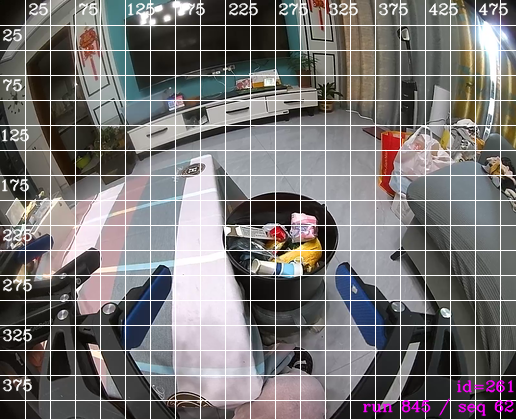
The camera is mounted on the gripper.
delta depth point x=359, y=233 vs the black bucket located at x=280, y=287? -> 0.53 metres
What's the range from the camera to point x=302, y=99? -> 1.88 metres
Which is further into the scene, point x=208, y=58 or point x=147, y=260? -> Point x=208, y=58
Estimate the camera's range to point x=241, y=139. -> 1.79 metres
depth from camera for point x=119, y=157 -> 1.55 metres
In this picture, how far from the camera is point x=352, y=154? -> 1.37 metres
